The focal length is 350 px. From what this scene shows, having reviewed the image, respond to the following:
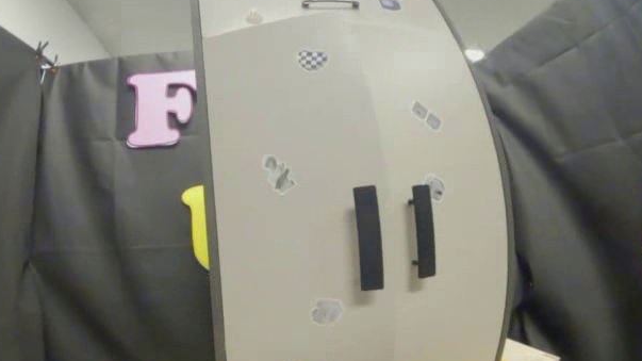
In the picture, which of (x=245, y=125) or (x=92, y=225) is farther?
(x=92, y=225)

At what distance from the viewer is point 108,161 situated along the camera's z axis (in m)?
1.02

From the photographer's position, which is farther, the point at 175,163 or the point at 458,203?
the point at 175,163

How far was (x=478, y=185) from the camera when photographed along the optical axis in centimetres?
61.8

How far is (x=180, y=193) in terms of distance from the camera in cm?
106.1

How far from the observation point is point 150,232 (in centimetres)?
98.8

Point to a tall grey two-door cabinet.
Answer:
(356, 218)

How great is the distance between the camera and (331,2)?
689mm

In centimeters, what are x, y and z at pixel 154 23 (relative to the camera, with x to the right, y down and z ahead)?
(-146.8, -180.0, 272.8)

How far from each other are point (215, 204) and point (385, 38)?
527mm

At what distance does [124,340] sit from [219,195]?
0.80m

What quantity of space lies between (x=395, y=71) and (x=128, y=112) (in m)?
0.99

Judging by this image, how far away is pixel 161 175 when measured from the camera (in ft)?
3.49

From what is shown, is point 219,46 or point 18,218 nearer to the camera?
point 219,46

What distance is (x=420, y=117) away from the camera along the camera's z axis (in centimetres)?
62.9

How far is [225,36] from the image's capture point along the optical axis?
24.73 inches

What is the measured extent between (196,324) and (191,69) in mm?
1116

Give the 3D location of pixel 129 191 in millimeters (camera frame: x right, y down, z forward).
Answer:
(-638, 35, 1010)
